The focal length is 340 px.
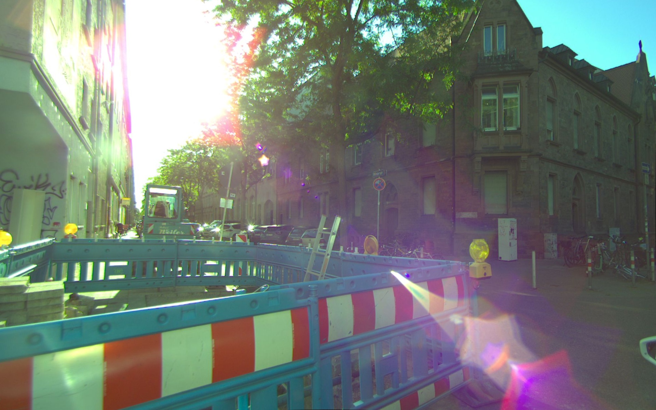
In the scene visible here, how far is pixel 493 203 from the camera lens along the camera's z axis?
16.0 meters

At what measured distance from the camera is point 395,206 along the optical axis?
20903 mm

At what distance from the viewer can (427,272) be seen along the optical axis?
10.7 meters

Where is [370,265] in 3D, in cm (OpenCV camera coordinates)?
(146, 206, 1232)

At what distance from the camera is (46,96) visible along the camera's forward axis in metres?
6.54

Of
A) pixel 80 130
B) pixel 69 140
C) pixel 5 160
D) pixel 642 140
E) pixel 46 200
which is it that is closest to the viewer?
pixel 5 160

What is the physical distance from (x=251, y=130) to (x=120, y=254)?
1445 cm

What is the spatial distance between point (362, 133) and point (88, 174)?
10.8 meters

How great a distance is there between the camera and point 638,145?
2570 cm

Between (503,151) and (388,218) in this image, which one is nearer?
(503,151)

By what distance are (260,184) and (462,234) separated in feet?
99.8

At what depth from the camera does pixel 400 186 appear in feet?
64.9

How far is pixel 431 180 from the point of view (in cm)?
1793

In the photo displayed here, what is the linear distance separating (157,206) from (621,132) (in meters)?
29.8

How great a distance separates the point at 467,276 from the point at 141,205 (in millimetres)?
9914

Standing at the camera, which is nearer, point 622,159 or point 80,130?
point 80,130

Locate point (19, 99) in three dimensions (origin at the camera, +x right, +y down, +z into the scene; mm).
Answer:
(-5231, -1744, 5652)

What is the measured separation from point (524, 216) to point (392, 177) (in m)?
7.47

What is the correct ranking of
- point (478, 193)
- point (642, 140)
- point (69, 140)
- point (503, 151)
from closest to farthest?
1. point (69, 140)
2. point (503, 151)
3. point (478, 193)
4. point (642, 140)

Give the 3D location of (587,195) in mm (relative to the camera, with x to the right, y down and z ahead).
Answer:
(14786, -672, 19326)

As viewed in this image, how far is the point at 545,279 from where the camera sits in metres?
9.72

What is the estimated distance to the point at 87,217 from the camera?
12896mm

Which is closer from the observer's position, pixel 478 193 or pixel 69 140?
pixel 69 140
